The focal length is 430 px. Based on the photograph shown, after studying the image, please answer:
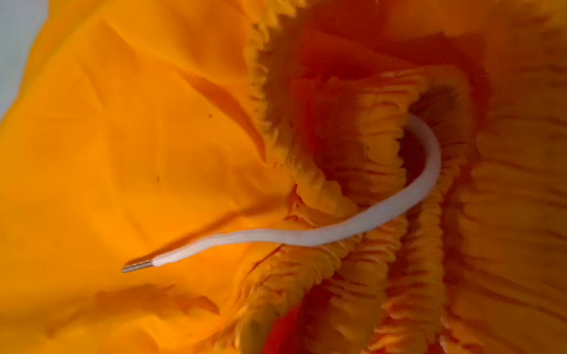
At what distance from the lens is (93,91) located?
18.6 cm

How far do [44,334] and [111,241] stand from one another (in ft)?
0.17

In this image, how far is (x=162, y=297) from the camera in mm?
197

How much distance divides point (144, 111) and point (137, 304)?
0.08 metres

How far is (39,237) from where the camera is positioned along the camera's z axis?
0.21m

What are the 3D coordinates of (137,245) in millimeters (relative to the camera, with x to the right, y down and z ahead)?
(-66, 30, 197)

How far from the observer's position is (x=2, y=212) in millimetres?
206

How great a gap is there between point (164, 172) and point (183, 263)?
0.04 metres

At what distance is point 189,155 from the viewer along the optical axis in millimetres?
179

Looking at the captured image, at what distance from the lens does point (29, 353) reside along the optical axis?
0.20 metres

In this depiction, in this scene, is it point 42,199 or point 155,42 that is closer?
point 155,42

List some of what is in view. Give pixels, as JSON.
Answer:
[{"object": "white cord", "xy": [290, 235]}]

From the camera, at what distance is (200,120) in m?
0.18

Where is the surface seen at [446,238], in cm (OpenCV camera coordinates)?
(5.1, 1.8, 13.5)

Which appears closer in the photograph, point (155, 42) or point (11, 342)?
point (155, 42)

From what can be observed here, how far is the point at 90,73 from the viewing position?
183 mm

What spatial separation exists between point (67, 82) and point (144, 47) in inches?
1.62
